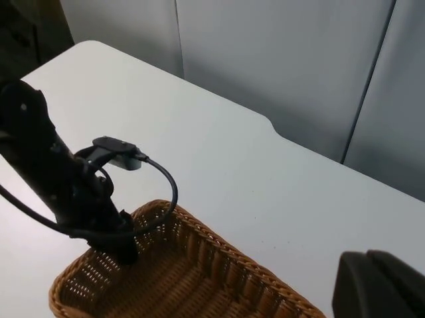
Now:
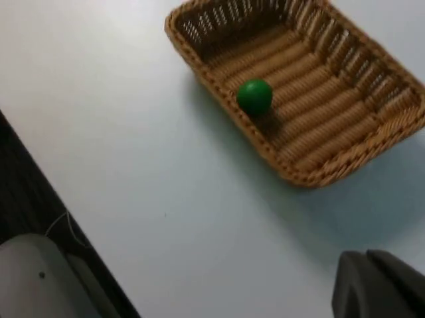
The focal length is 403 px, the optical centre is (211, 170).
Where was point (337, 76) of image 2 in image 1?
[238, 301]
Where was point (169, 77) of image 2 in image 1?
out of view
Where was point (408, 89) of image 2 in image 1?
[303, 315]
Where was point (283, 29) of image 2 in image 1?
[175, 257]
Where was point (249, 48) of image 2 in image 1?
[145, 288]
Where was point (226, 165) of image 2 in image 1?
out of view
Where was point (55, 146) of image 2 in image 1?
out of view
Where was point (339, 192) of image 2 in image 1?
out of view
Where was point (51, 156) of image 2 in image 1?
out of view
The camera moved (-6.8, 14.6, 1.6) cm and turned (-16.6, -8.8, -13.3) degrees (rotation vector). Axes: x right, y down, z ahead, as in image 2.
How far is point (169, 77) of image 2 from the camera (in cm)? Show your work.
In image 1: out of view, so can't triangulate
Depth by eye ~ 53.5 cm
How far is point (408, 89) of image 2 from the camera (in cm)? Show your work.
In image 1: (303, 315)
Lens distortion: small
Without the rotation = (303, 315) rotated by (16.6, 8.8, 13.3) degrees = (340, 220)
Parallax in y = 220 - 89 = 131 px
Pixels from centre = 220 - 170 = 50 px
Depth = (focal length * move down - pixels from centre * move ahead) / parallax = (403 * 14.6 - 50 * 1.6) / 131 = (5883.8 - 80) / 131 = 5803.8 / 131 = 44.3 cm
